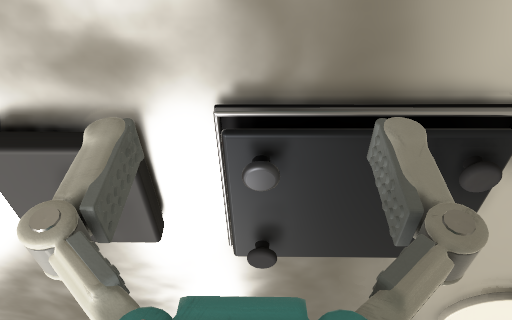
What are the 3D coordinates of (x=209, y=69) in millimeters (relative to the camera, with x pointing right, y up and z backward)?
(-26, 50, -217)

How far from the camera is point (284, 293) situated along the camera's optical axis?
399 mm

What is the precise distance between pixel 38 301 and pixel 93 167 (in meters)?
0.406

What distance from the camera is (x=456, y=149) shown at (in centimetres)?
22.5

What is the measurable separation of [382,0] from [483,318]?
0.375m

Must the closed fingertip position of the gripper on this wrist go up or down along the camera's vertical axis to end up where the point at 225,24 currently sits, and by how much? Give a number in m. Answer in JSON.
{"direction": "up", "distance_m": 0.061}

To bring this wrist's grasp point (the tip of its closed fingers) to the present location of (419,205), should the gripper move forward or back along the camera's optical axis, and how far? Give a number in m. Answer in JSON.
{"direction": "back", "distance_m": 0.030}

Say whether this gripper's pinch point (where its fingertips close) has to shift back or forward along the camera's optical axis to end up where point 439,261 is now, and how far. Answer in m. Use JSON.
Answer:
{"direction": "back", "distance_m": 0.039}

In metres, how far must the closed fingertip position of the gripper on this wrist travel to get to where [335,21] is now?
0.106

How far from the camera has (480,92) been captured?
22.4cm

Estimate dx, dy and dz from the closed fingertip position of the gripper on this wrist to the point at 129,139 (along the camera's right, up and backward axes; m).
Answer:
(-0.036, -0.002, 0.008)

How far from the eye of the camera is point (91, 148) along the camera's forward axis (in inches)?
4.15

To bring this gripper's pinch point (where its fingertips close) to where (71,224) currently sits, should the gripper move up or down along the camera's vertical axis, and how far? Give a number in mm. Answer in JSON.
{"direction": "down", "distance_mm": 22}

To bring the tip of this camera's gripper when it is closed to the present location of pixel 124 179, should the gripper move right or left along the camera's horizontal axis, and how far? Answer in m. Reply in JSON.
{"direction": "left", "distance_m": 0.036}

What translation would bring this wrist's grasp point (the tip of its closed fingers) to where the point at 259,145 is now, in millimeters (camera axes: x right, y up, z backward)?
(3, 1, -106)

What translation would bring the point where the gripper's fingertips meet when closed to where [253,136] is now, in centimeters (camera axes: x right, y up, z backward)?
(-0.1, 0.6, -10.2)

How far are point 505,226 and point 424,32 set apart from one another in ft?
0.648

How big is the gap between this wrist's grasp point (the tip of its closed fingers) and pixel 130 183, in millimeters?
39

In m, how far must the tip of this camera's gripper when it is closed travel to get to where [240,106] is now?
0.114

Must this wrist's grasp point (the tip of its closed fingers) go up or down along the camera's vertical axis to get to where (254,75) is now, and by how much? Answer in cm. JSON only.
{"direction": "up", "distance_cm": 4.0}
